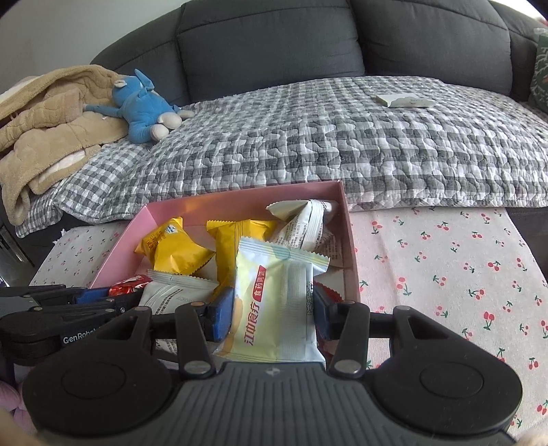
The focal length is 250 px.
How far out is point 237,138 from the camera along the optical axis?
0.350m

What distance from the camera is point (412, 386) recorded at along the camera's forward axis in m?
0.044

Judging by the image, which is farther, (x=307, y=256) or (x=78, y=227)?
(x=78, y=227)

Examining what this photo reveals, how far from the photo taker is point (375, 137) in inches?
10.69

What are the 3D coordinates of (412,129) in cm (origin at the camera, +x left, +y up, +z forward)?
(-17.6, 12.9, 26.5)

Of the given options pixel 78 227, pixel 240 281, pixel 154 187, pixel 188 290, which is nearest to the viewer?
pixel 240 281

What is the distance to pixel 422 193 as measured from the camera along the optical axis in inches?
9.60

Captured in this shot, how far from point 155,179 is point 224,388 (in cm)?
36.8

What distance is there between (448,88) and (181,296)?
0.713m

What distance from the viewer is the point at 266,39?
578 mm

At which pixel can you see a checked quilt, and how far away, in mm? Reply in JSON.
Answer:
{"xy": [325, 137], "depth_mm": 292}

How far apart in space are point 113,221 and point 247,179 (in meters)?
0.263

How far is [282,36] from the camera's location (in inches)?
22.43

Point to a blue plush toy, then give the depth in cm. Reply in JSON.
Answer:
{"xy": [144, 106], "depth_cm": 55.5}

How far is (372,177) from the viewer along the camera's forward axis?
26.3 cm

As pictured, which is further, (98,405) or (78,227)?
(78,227)

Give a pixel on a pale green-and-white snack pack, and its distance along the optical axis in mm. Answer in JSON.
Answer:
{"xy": [277, 308], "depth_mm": 127}

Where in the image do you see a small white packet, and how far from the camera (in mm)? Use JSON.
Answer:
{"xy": [401, 99], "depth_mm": 296}

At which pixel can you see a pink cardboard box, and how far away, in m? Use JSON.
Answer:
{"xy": [116, 250], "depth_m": 0.251}

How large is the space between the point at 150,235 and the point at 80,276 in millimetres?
169

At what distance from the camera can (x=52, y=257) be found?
13.90 inches

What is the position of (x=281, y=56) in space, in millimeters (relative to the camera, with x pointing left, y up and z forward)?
(-29, 496, 595)

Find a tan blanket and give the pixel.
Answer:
(45, 133)
